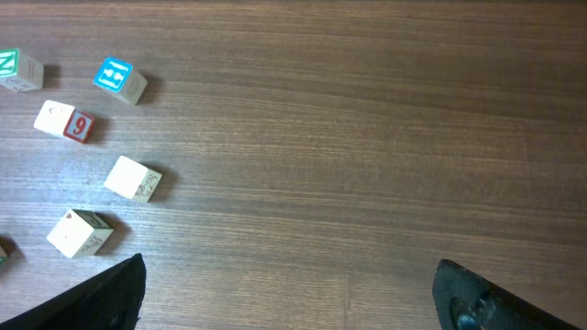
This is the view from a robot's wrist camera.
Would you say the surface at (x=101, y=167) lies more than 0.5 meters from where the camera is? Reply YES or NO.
NO
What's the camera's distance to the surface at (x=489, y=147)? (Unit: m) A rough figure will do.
0.29 meters
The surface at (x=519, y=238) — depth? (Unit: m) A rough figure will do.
0.27 meters
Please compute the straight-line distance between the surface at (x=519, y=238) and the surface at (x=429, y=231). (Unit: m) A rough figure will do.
0.08 meters
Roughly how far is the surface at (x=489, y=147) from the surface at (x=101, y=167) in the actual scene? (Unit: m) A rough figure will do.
0.38 meters
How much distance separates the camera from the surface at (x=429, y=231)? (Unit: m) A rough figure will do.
0.27 meters
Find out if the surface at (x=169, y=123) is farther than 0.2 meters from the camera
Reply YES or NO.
YES
